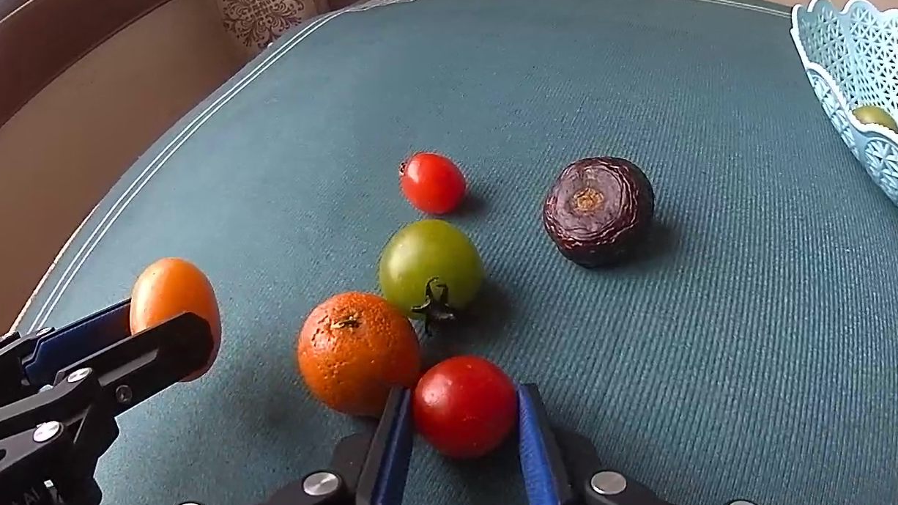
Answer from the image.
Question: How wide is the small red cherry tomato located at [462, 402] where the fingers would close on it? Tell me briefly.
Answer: I'd estimate 0.028 m.

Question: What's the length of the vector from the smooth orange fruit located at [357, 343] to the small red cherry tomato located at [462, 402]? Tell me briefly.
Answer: ~0.035 m

